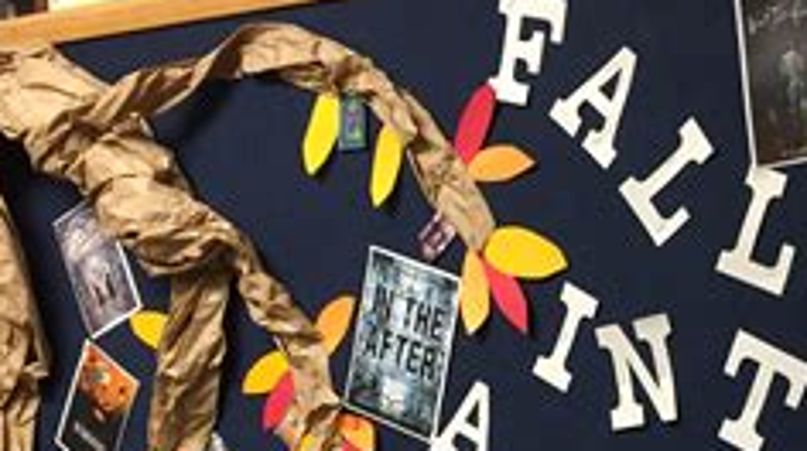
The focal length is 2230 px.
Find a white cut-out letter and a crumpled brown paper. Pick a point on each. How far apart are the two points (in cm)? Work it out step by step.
White cut-out letter: at (760, 387), depth ≈ 223.8 cm
Crumpled brown paper: at (1, 374), depth ≈ 284.4 cm
Offset across the image ≈ 94.5 cm
Depth offset = 284.4 − 223.8 = 60.6 cm
Straight-line distance = √(offset across the image² + depth offset²) = √(94.5² + 60.6²) = 112.3 cm
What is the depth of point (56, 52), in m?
2.725
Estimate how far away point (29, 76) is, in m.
2.732
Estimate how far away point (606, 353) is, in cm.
232.9
